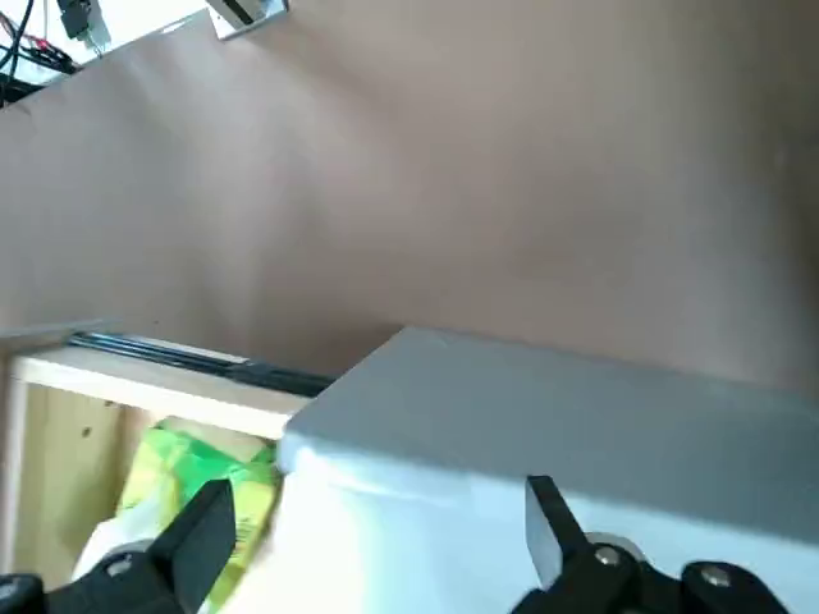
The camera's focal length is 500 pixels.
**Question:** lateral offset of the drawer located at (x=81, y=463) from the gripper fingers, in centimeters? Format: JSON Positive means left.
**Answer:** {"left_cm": 23.3}

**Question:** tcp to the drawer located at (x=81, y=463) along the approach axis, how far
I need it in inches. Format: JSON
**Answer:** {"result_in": 7.7}

